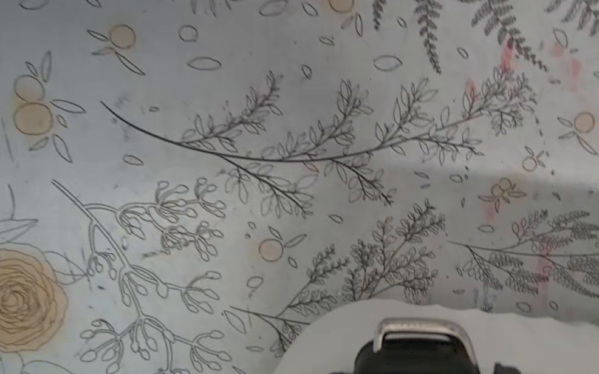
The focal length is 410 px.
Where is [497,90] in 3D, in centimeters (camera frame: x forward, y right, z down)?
(14.6, 7.7, -3.5)

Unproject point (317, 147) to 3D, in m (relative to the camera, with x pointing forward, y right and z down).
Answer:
(0.162, 0.008, -0.015)

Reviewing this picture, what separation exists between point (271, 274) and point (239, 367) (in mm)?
39

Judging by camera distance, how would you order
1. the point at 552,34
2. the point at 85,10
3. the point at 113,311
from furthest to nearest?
1. the point at 113,311
2. the point at 85,10
3. the point at 552,34

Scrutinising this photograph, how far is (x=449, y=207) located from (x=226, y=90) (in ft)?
0.315

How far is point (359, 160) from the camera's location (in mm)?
161

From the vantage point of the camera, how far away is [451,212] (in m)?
0.158

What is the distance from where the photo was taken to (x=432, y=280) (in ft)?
0.539

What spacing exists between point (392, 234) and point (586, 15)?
0.370 feet

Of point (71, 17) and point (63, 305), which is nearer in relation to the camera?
point (71, 17)

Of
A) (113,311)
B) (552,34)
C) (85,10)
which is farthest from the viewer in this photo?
(113,311)

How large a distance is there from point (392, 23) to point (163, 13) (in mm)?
82

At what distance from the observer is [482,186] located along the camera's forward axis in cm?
15.4

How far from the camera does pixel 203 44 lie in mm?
163

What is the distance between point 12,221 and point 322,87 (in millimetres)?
123

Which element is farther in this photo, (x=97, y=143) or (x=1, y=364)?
(x=1, y=364)

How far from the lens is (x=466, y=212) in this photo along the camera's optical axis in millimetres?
157

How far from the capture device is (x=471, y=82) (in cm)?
14.7

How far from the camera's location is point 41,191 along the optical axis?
0.183m

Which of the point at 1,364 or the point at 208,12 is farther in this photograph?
the point at 1,364

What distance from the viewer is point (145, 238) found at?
0.592 feet

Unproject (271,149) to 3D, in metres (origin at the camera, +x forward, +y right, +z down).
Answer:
(0.166, -0.009, -0.014)

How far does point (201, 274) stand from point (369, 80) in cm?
9.7
